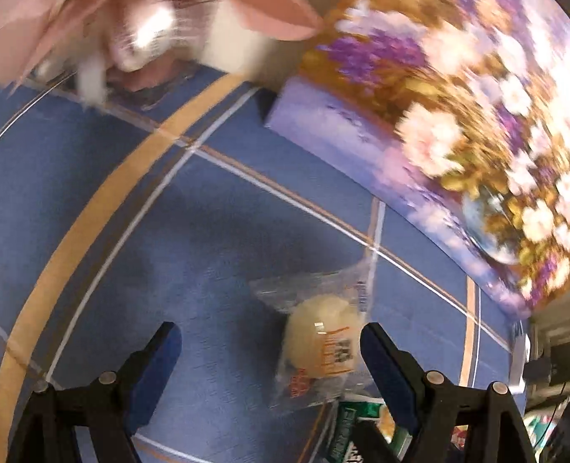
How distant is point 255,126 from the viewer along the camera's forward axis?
25.5 cm

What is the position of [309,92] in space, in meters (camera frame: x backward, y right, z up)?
(-0.221, 0.025, 0.135)

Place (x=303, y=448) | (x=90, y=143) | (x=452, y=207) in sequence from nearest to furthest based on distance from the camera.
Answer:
(x=303, y=448) → (x=90, y=143) → (x=452, y=207)

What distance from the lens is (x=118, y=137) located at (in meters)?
0.188

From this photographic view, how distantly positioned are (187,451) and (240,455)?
36mm

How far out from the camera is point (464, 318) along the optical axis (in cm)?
26.6

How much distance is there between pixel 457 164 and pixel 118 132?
1.099 feet

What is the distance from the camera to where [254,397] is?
0.145 meters

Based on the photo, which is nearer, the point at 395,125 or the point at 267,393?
the point at 267,393

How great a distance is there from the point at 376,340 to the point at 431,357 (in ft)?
0.635

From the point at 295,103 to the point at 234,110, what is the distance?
0.070m

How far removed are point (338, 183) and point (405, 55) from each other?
0.151m

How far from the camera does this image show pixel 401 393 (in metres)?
0.066

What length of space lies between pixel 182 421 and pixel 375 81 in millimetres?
306

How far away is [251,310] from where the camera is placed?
0.564 feet

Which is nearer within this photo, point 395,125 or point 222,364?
point 222,364

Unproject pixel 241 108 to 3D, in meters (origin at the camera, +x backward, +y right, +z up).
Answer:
(-0.262, -0.046, 0.139)

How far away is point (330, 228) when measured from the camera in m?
0.232

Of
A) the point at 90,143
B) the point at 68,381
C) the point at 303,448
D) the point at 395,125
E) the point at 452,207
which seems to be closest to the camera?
the point at 68,381

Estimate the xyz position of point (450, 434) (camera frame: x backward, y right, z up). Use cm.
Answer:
(-4.1, 4.6, -5.2)

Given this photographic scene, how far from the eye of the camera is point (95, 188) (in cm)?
16.2

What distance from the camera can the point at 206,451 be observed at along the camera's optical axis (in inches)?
4.51
